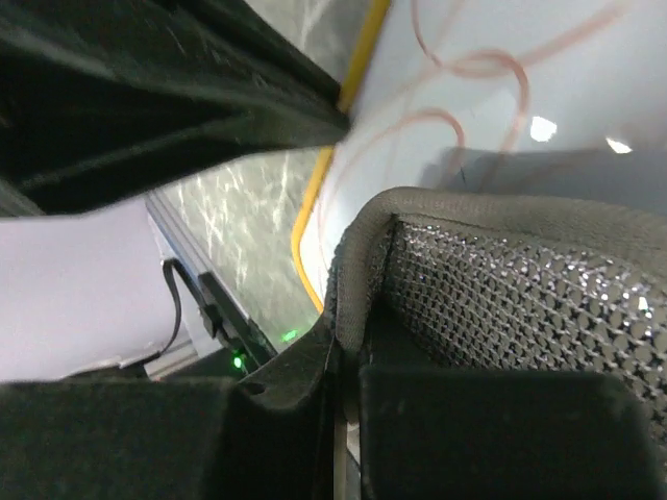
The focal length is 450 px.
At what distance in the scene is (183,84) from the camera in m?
0.09

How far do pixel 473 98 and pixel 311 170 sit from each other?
8.8cm

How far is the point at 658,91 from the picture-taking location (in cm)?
6.5

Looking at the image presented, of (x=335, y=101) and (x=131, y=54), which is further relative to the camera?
(x=335, y=101)

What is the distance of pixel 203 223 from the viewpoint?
0.36m

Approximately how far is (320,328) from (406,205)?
1.42 inches

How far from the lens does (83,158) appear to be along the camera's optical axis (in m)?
0.11

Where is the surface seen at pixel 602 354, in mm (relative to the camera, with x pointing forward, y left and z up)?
(75, -48, -19)

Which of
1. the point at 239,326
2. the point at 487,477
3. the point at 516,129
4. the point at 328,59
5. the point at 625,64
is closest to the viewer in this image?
the point at 487,477

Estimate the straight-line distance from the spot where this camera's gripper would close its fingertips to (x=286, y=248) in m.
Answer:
0.09

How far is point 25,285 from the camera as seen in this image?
20.53 inches

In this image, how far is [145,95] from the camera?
0.332ft

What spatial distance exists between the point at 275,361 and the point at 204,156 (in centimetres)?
6.4

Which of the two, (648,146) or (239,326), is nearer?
(648,146)

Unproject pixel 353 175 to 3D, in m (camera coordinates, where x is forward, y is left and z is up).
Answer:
(0.150, -0.007, 0.025)

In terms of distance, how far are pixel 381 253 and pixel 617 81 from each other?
60mm

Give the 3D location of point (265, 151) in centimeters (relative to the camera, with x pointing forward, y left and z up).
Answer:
(13.4, 1.9, 2.9)

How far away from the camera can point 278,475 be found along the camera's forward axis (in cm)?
4.9

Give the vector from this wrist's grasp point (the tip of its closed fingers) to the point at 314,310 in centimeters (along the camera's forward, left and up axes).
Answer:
(7.8, 1.9, -1.2)

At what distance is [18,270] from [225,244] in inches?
12.31

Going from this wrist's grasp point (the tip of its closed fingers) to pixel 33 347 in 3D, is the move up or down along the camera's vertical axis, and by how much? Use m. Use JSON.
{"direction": "down", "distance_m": 0.095}

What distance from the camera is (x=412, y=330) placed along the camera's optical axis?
0.367 ft

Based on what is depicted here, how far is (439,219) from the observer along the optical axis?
98mm

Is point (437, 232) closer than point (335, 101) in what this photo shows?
Yes

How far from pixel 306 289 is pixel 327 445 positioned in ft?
0.50

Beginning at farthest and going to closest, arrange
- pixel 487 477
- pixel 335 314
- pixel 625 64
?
pixel 335 314 → pixel 625 64 → pixel 487 477

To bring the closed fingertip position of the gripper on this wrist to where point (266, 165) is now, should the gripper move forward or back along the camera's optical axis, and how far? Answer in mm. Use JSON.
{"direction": "forward", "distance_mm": 62}
